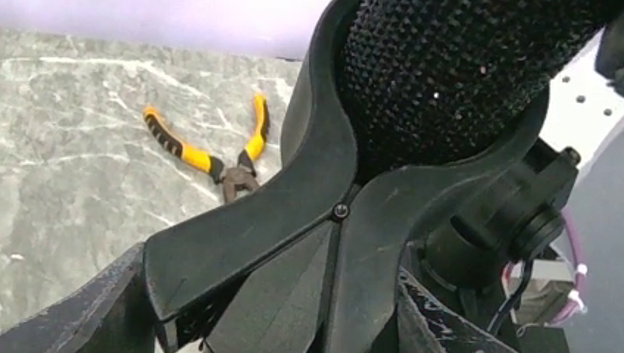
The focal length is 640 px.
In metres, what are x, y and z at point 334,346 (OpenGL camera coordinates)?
(0.004, -0.030, -0.111)

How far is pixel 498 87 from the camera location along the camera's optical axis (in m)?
0.115

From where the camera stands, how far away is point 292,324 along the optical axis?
4.38 inches

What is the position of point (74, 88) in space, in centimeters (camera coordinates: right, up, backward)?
(-21.5, 7.9, -57.1)

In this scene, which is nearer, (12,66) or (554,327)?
(554,327)

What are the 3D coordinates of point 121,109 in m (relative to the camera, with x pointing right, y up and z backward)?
(-0.171, 0.060, -0.566)

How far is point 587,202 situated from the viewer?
597 mm

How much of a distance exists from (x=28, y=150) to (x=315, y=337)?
466 millimetres

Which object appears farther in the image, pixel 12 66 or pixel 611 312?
pixel 12 66

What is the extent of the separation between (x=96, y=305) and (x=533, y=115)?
9.3 centimetres

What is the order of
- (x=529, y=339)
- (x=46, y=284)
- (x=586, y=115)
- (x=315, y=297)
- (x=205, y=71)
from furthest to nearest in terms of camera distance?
1. (x=205, y=71)
2. (x=529, y=339)
3. (x=46, y=284)
4. (x=586, y=115)
5. (x=315, y=297)

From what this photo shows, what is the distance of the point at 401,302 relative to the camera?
0.115 m

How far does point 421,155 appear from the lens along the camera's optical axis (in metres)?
0.131

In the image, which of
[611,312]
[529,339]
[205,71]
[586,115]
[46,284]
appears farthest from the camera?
[205,71]

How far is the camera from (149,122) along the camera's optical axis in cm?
54.9

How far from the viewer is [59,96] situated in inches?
22.13

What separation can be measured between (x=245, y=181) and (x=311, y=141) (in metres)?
0.401

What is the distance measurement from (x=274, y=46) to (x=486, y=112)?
23.16 inches

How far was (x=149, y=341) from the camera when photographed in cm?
13.2

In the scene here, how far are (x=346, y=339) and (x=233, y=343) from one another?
2.1 cm

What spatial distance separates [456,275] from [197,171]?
0.743 ft

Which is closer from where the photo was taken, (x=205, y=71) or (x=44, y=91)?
(x=44, y=91)

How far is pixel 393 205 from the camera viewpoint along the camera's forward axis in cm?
12.4
